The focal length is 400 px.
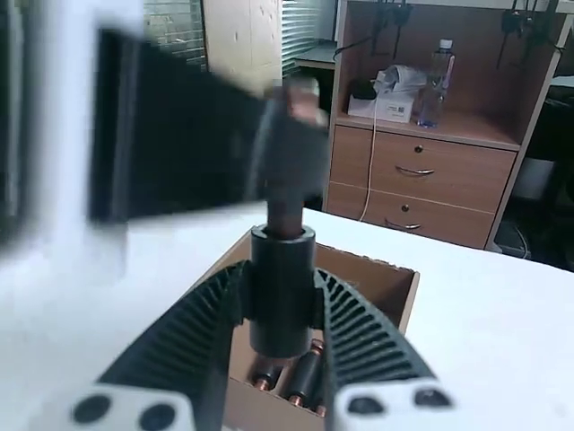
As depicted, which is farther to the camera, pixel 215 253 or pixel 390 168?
pixel 390 168

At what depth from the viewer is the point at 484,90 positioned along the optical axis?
1597 mm

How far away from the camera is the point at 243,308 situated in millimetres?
127

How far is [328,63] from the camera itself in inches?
83.08

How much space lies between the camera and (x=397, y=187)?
1578 millimetres

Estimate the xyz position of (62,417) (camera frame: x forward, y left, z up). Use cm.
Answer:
(7.1, 4.1, -3.5)

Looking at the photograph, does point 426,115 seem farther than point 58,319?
Yes

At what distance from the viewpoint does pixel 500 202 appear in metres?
1.47

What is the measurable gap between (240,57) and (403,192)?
842 mm

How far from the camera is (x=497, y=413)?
0.940ft

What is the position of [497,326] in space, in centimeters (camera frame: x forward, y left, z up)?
(37.3, -18.6, -10.2)

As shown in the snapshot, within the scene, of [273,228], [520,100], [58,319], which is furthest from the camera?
[520,100]

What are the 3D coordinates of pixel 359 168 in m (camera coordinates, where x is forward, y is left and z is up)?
(1.596, -0.255, 0.187)

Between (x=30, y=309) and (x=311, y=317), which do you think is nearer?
(x=311, y=317)

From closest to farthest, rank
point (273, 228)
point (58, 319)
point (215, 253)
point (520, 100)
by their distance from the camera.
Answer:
point (273, 228) → point (58, 319) → point (215, 253) → point (520, 100)

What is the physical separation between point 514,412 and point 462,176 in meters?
1.30

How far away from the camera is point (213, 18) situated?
141.2 cm

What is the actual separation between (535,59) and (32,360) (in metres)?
1.58

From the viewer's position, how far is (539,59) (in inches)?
52.23

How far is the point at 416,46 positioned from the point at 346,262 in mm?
1450

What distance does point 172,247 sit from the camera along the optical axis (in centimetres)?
43.5

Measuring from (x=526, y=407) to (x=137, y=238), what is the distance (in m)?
0.39

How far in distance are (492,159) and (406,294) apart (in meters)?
1.23
